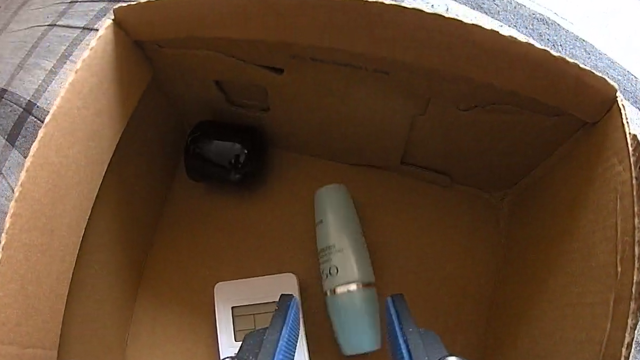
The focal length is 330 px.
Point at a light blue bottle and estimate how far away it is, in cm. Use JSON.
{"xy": [342, 247], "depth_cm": 15.7}
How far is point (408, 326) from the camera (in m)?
0.095
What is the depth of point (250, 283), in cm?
16.4
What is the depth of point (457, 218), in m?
0.182
